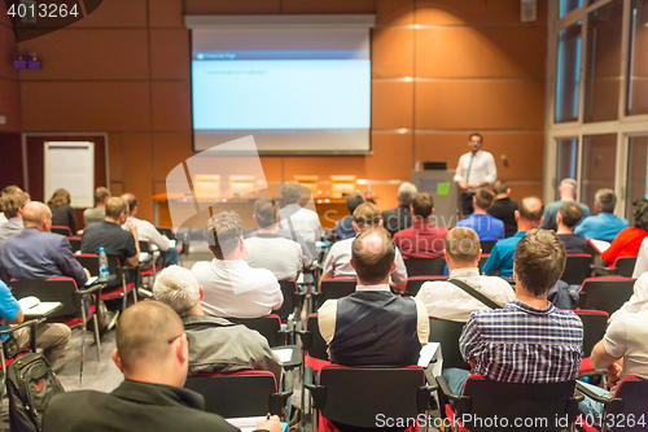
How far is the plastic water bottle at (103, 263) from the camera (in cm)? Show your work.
Edge pixels: (103, 246), (104, 281)
Actual size ≈ 28.6 cm
Size in the image = √((104 − 103)² + (281 − 246)²) = 35 px
Focal length ≈ 480 px
Distance from the camera = focal length × actual size ÷ size in the image = 480 × 28.6 ÷ 35 = 392.2 cm
